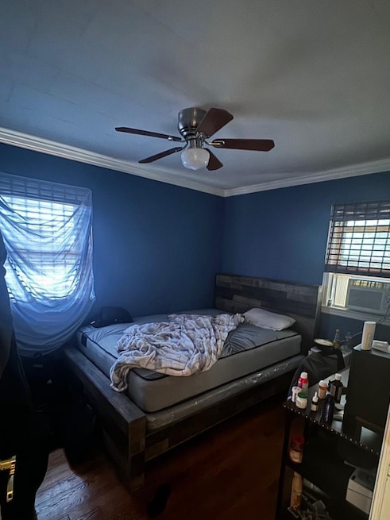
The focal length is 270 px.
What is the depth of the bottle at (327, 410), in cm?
132.8
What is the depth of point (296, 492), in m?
1.56
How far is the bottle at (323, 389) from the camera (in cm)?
143.3
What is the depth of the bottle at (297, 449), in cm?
146.4
